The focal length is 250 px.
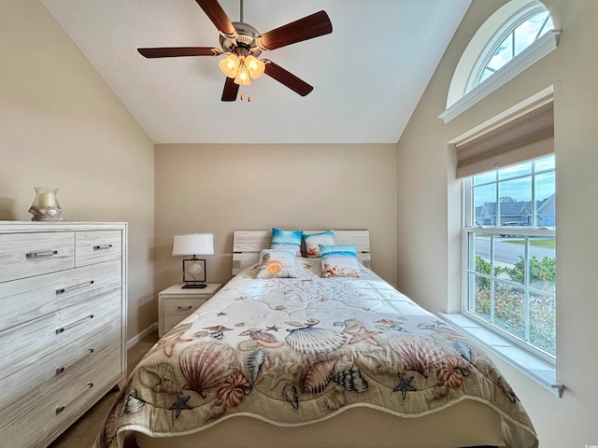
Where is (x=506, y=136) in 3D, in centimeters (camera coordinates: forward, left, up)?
(165, -134, 56)

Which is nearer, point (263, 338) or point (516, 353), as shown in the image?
point (263, 338)

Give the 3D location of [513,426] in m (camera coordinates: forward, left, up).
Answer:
(1.01, -0.85, -0.81)

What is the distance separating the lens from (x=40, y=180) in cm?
176

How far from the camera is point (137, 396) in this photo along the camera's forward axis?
98cm

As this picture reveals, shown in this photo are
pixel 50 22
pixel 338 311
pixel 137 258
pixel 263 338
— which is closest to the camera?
pixel 263 338

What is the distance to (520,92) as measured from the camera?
1.45 meters

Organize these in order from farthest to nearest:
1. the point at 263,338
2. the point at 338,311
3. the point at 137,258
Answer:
the point at 137,258 → the point at 338,311 → the point at 263,338

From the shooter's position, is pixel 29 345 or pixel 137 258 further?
pixel 137 258

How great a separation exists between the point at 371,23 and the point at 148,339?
3.69 meters

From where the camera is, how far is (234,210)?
315 cm

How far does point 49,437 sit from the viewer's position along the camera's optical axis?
136 centimetres

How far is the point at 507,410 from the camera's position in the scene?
39.7 inches

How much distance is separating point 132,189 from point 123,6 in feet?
5.19

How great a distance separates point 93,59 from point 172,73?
616 millimetres

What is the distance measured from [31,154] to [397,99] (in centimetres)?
303

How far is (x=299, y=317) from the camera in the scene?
4.58 feet

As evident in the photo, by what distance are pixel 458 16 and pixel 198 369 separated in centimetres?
283

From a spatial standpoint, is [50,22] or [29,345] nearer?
[29,345]

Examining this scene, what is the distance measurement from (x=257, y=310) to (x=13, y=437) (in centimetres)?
124

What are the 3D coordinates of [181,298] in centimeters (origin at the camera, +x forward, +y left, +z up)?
(267, 123, -78)

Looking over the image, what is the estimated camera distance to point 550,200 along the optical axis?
1409 millimetres

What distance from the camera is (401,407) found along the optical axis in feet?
3.29
